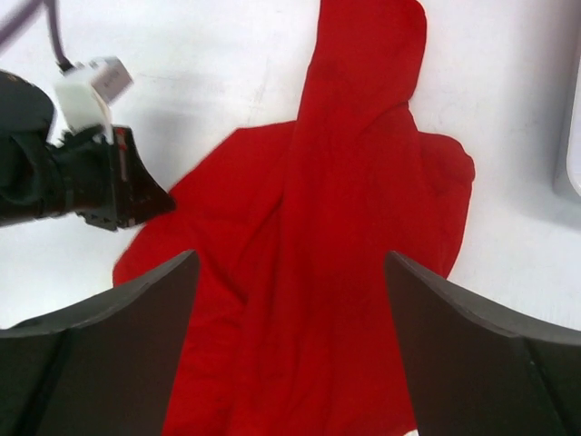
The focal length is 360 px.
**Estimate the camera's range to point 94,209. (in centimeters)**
33.6 cm

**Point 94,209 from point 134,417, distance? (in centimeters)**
29.2 cm

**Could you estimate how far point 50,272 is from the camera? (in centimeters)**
46.8 cm

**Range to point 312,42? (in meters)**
0.454 m

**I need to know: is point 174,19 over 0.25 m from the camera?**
Yes

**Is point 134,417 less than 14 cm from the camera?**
Yes

